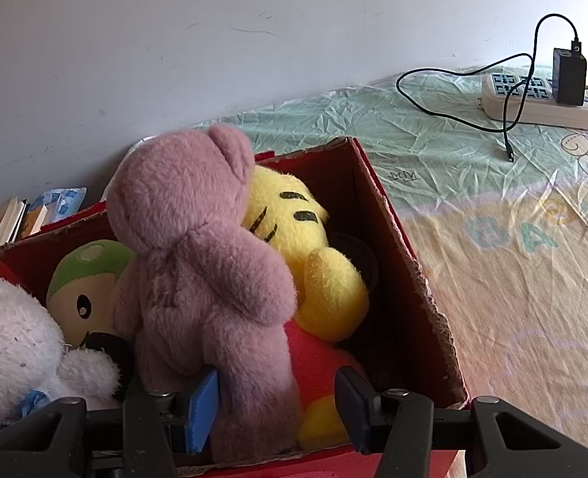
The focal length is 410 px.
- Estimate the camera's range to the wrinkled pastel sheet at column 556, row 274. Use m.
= 0.292
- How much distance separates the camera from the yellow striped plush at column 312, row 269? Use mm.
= 180
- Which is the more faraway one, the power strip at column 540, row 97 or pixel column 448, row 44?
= pixel column 448, row 44
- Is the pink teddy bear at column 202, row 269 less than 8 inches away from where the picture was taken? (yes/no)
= yes
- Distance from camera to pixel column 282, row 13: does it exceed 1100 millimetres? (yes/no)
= no
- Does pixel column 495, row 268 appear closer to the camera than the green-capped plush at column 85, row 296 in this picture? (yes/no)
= no
